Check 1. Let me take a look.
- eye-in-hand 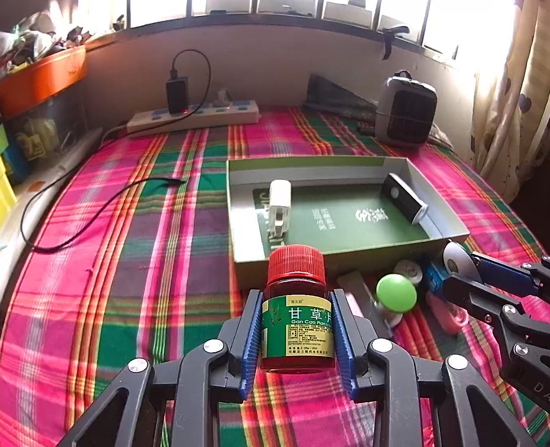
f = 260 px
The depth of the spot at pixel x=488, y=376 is 132 millimetres.
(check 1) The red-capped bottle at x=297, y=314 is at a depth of 95 millimetres.
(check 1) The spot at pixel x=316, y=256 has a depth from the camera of 118 millimetres.
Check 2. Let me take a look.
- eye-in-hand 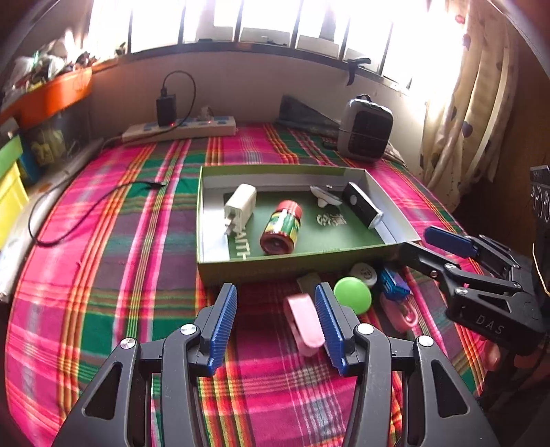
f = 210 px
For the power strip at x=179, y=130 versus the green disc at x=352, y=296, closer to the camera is the green disc.
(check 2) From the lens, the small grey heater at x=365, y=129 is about 368 millimetres away.
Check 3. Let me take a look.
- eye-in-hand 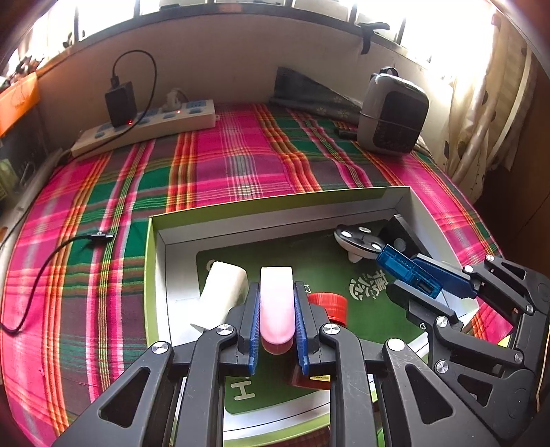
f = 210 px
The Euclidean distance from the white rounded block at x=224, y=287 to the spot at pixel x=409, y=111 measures 336 millimetres.
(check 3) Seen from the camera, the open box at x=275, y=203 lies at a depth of 156 millimetres.
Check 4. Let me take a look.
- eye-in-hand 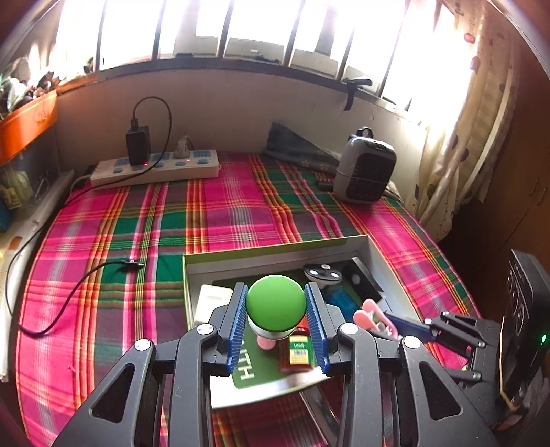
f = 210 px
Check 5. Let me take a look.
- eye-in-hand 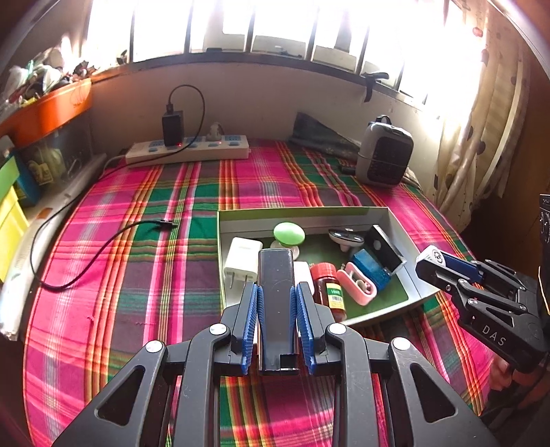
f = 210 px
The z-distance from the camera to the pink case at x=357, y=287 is 201 millimetres.
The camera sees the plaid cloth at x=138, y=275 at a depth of 194 millimetres.
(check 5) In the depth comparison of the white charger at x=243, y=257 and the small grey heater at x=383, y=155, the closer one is the white charger.
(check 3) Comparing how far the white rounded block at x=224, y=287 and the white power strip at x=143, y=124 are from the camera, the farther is the white power strip.
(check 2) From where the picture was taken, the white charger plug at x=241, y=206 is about 198 millimetres away.
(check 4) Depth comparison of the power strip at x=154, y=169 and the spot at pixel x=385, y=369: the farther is the power strip at x=154, y=169.
